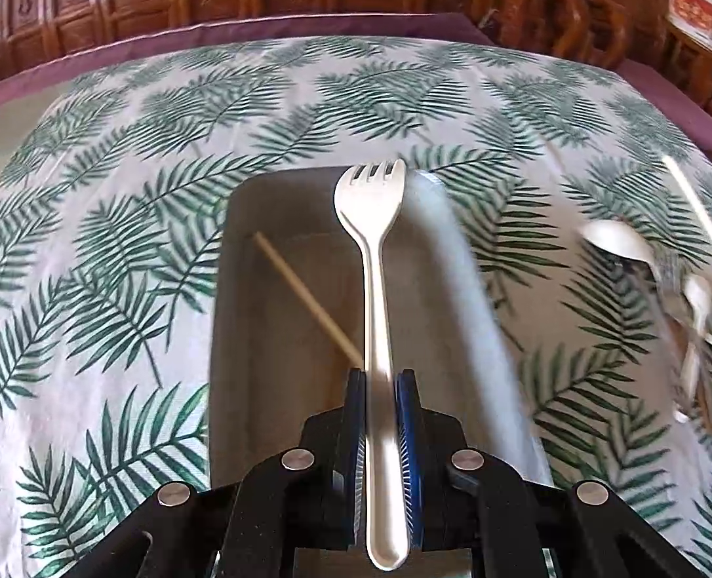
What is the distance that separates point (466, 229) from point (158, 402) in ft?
0.75

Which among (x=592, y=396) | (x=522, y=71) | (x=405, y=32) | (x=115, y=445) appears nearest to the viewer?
(x=115, y=445)

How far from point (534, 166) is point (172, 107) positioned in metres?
0.38

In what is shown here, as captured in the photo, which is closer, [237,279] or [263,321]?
[237,279]

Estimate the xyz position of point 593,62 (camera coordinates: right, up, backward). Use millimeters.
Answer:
(523, 509, -682)

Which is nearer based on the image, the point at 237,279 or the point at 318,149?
the point at 237,279

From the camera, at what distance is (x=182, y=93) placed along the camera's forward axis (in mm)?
402

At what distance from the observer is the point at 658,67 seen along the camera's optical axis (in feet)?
3.44

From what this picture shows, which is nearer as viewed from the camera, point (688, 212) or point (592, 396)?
point (592, 396)

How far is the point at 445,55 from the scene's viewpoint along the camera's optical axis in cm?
49.6

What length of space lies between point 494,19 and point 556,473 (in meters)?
1.14

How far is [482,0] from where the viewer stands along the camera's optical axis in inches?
36.94

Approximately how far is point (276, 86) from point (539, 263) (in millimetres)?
336

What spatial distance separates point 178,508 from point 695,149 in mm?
716

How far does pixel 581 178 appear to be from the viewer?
0.33 metres

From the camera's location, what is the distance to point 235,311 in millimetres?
193

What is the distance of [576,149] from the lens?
36.5 centimetres

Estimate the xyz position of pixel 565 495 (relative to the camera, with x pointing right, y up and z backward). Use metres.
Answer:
(0.042, -0.043, -0.067)

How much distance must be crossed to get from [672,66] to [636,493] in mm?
1618

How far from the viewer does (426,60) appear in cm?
47.7

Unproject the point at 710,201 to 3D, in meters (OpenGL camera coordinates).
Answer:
(0.434, 0.107, -0.344)

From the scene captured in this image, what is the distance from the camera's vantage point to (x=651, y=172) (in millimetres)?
359

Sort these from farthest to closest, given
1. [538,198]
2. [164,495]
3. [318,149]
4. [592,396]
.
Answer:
[318,149] → [538,198] → [592,396] → [164,495]
